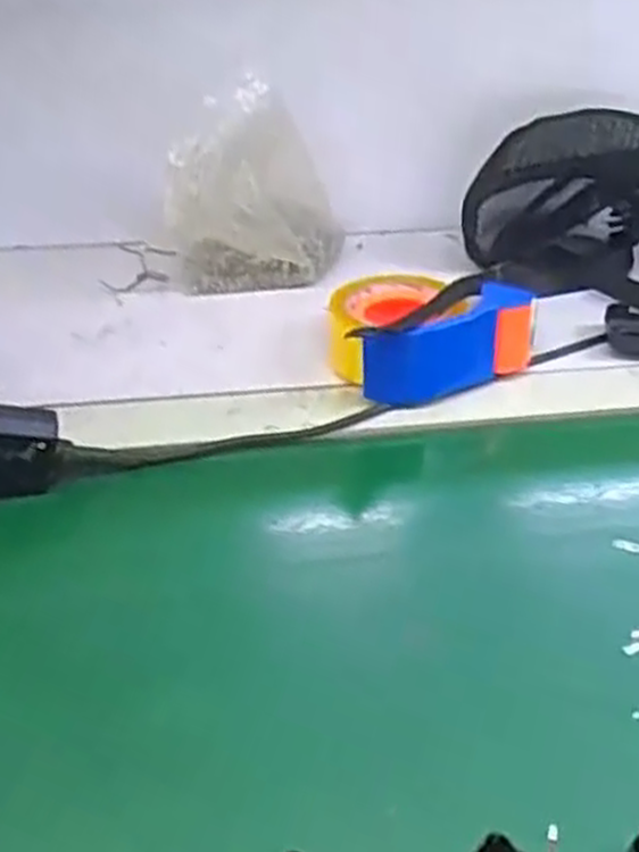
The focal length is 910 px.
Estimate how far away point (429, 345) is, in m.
0.669
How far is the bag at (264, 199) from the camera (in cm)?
75.9
